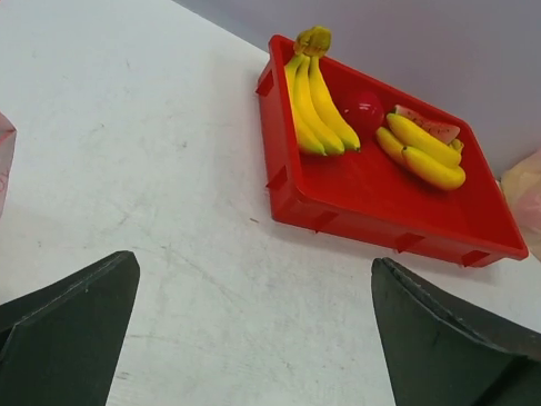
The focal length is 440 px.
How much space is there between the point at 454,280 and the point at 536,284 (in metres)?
0.238

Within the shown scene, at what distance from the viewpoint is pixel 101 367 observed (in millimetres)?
120

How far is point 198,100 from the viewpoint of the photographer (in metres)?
0.588

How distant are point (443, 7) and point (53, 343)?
771 millimetres

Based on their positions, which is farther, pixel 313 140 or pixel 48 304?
pixel 313 140

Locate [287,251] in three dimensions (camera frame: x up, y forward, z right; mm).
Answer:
(-59, 523, 20)

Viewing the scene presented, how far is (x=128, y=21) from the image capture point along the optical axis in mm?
604

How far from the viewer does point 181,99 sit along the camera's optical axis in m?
0.573

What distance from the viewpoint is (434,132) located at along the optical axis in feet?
2.532

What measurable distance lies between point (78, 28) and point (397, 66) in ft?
1.742

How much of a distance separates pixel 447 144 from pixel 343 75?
24.0 cm

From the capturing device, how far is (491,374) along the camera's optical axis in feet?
0.235

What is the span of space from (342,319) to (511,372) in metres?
0.458

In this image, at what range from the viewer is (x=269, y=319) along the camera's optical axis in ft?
1.501

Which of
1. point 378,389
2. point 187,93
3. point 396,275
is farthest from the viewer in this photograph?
point 187,93

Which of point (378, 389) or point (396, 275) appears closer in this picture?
point (396, 275)

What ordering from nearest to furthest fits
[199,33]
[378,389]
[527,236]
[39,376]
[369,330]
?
[39,376]
[378,389]
[369,330]
[199,33]
[527,236]

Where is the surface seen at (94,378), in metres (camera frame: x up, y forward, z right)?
(-0.048, 0.116, -0.048)

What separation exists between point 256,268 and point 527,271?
0.582m

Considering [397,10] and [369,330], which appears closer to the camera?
[369,330]

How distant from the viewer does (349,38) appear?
0.760 m

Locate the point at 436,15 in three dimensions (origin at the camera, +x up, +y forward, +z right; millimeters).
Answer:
(305, 714, 269)

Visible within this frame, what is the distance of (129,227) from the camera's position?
43.2cm
